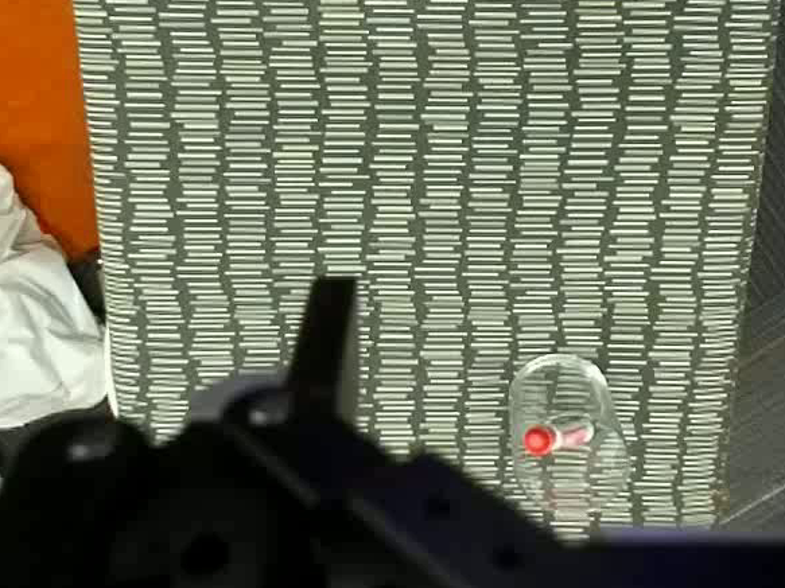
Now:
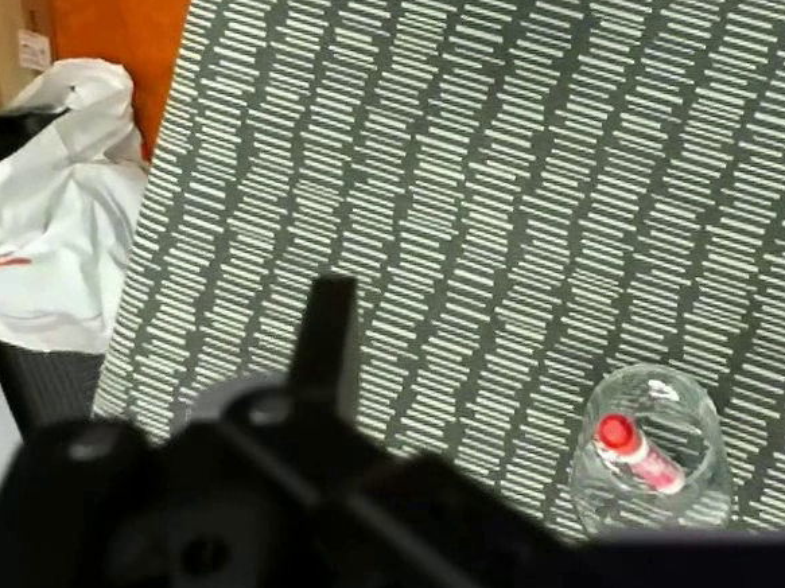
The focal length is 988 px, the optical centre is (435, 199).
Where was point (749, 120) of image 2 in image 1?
[565, 167]
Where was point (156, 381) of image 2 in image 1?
hidden
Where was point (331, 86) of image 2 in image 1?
[238, 231]
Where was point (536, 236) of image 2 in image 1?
[434, 293]
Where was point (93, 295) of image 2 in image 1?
[48, 370]
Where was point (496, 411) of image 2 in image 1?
[443, 423]
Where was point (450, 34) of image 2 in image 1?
[319, 166]
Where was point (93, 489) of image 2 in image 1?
on the gripper
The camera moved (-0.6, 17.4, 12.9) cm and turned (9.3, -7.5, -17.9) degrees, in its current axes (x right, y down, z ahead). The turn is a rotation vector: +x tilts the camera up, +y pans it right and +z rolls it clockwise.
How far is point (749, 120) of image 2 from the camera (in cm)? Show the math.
In image 1: (565, 167)
Lens distortion: small
Corrected for the turn = (565, 167) rotated by (-9.3, 7.5, 17.9) degrees = (678, 391)
Shift in y = 391 − 120 = 271 px
Pixels from centre = 391 − 199 = 192 px
Depth = (focal length × move down − pixels from centre × move ahead) / shift = (988 × 17.4 − 192 × 12.9) / 271 = (17191.2 − 2476.8) / 271 = 14714.4 / 271 = 54.3 cm
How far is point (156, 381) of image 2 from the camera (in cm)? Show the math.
In image 1: hidden, so can't triangulate
Estimated depth ≈ 63.3 cm
